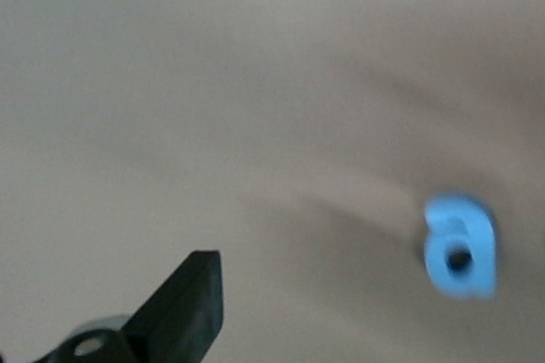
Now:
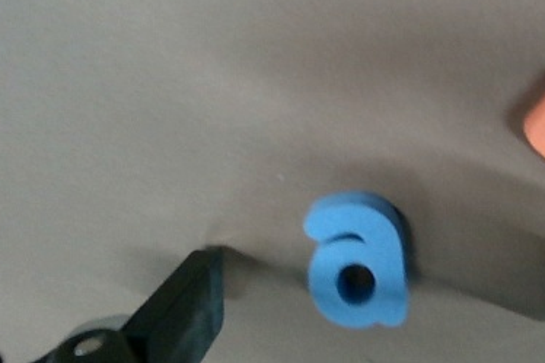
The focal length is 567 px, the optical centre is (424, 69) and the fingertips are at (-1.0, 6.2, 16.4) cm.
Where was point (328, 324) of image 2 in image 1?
[438, 293]
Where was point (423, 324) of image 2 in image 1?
[506, 300]
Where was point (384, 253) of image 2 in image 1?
[480, 242]
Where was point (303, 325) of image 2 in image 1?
[417, 292]
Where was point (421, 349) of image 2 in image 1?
[503, 319]
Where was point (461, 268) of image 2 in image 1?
[535, 261]
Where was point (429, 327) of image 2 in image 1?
[510, 303]
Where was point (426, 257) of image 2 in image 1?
[510, 249]
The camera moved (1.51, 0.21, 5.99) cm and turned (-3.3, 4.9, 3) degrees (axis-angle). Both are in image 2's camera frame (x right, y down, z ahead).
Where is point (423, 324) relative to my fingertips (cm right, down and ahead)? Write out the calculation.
Match in image 1: (506, 300)
Lens distortion: small
Corrected for the turn = (506, 300) rotated by (3.3, -4.9, -3) degrees = (467, 258)
Shift in y = 258 - 324 = -66 px
Pixels from centre = 258 - 69 = 189 px
Depth = (focal length × move down - pixels from centre × move ahead) / shift = (567 × 0.21 - 189 × 5.99) / (-66) = (119.07 - 1132.11) / (-66) = -1013.04 / (-66) = 15.3 cm
Right of the camera = (x - centre x) × depth / focal length = (423 - 424) × 15.3 / 567 = 0.0 cm
Down from the camera = (y - centre y) × depth / focal length = (324 - 69) × 15.3 / 567 = 6.9 cm
From the fingertips = (right, down, depth) - fingertips = (0.0, 6.9, 15.3) - (-1.0, 6.2, 16.4) = (1.0, 0.7, -1.1) cm
Between the fingers? yes
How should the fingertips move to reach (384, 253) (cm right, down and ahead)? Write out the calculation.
Match in image 1: (480, 242)
Lens distortion: small
Corrected for the turn = (480, 242) rotated by (3.3, -4.9, -3) degrees = (439, 204)
Shift in x = 439 - 384 = 55 px
Pixels from centre = 439 - 424 = 15 px
Depth = (focal length × move right - pixels from centre × move ahead) / shift = (567 × 1.51 - 15 × 5.99) / 55 = (856.17 - 89.85) / 55 = 766.32 / 55 = 13.9 cm
Right of the camera = (x - centre x) × depth / focal length = (384 - 424) × 13.9 / 567 = -1.0 cm
Down from the camera = (y - centre y) × depth / focal length = (253 - 69) × 13.9 / 567 = 4.5 cm
From the fingertips = (right, down, depth) - fingertips = (-1.0, 4.5, 13.9) - (-1.0, 6.2, 16.4) = (0.0, -1.7, -2.5) cm
Between the fingers? no
